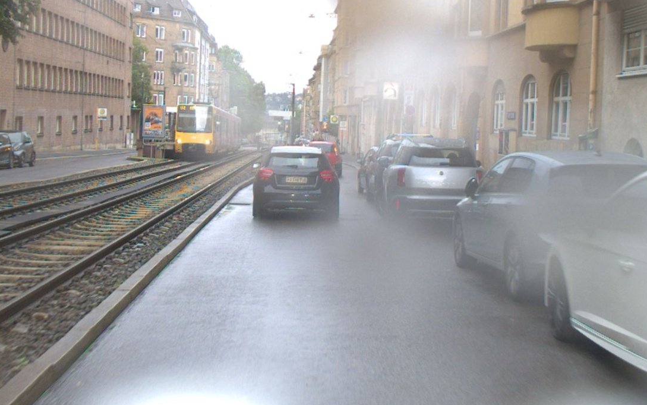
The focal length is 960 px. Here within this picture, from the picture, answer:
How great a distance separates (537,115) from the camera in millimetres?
27080

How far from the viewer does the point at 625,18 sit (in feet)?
64.9

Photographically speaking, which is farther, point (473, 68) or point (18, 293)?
point (473, 68)

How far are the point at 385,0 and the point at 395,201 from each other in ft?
188

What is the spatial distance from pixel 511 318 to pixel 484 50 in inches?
1006

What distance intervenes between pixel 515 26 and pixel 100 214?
1514 centimetres

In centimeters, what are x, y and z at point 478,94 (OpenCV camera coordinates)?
(589, -392, 3640)

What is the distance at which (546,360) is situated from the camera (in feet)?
23.2

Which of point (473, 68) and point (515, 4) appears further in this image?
point (473, 68)

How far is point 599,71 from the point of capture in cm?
2133

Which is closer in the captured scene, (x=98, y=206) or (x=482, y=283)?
(x=482, y=283)

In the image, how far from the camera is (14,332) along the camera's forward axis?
7751 mm

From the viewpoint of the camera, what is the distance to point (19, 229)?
616 inches

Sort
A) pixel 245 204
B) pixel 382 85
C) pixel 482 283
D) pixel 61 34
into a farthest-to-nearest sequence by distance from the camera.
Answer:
pixel 382 85 > pixel 61 34 > pixel 245 204 > pixel 482 283

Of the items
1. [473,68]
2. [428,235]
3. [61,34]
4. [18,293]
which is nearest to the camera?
[18,293]

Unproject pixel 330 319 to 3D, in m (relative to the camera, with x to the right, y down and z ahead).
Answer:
(0.06, 0.97, 8.43)

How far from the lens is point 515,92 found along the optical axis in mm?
29258

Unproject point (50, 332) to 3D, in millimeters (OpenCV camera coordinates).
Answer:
(-2194, 994, 7748)

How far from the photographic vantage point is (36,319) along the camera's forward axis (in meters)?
8.37

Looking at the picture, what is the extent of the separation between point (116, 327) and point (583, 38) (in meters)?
17.3

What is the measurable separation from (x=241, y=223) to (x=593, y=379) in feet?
39.5

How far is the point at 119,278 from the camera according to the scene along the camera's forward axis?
10499 millimetres

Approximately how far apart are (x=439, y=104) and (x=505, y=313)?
3664cm
